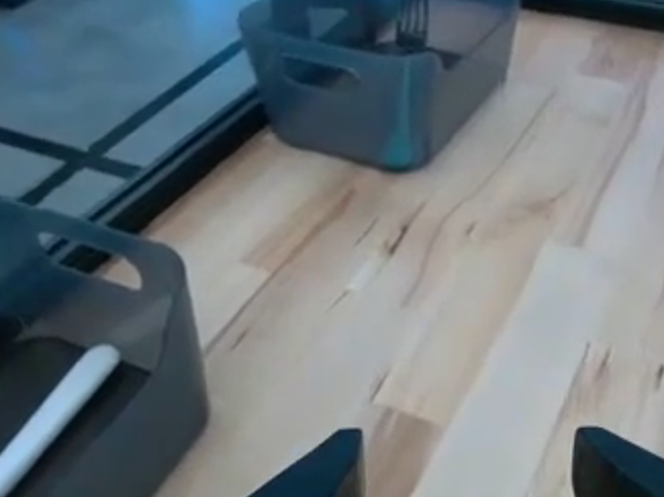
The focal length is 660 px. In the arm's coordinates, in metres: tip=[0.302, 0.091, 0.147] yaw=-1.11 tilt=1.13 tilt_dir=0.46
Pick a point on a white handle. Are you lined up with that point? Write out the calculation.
White handle: at (101, 358)
Going straight down, the gripper lands: below the picture
Gap right in the picture: about -0.158 m
Gap up in the picture: about 0.152 m
Picture right, in the arm's axes = (cos(yaw), sin(yaw)) = (cos(-1.11), sin(-1.11)) = (0.445, -0.896)
Picture up, in the arm's axes = (-sin(yaw), cos(yaw)) = (0.896, 0.445)
Move = gap right * picture right + gap up * picture up = -0.158 * (0.445, -0.896) + 0.152 * (0.896, 0.445) = (0.066, 0.209) m
New position = tip + move = (0.302, 0.091) + (0.066, 0.209) = (0.368, 0.300) m
Distance to move = sqrt(0.066^2 + 0.209^2) = 0.219 m
Lined up (within 0.02 m)? 0.219 >= 0.02, so no
